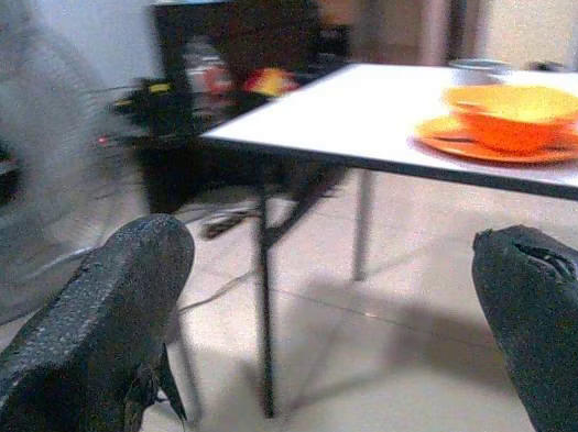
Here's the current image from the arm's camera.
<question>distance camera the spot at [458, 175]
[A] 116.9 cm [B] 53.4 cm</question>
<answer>B</answer>
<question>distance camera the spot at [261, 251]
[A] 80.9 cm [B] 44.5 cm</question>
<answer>A</answer>
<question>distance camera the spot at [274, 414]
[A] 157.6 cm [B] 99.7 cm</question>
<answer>B</answer>
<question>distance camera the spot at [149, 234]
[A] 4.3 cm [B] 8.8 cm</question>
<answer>B</answer>
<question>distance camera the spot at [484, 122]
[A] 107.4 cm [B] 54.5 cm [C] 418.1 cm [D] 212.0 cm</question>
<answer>B</answer>
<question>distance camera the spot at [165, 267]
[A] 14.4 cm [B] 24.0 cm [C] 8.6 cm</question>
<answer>C</answer>
